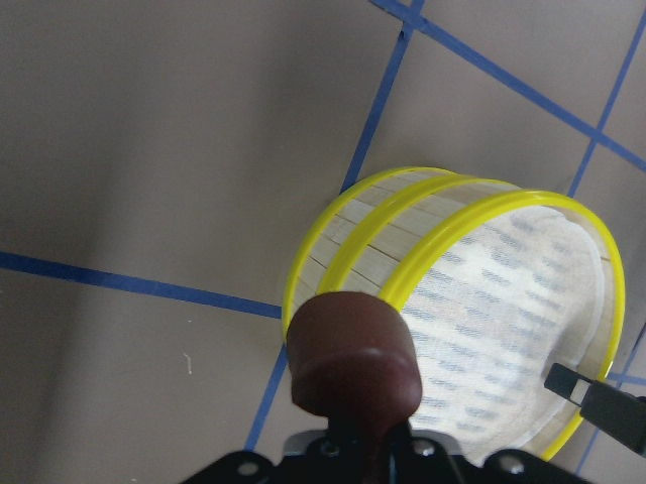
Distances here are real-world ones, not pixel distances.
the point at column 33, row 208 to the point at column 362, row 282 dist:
7.8 in.
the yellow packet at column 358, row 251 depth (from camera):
Yellow packet not found.
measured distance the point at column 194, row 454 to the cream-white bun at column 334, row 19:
Not in view.
